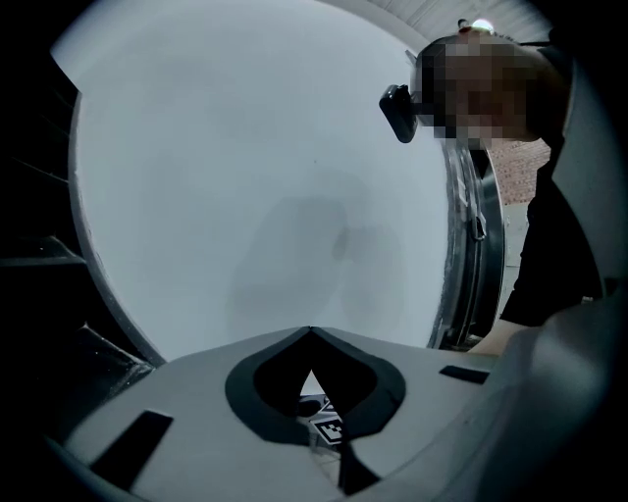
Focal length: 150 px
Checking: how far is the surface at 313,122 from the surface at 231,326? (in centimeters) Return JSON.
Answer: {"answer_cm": 52.0}
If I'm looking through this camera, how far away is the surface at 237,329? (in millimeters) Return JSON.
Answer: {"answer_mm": 252}
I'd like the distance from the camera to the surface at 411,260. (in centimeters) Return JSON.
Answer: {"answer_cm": 40.2}
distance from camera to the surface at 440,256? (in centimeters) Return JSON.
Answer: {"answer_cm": 46.5}
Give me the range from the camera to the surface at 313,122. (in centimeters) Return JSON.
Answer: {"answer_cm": 32.7}
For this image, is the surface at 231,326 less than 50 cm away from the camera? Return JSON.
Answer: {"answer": true}
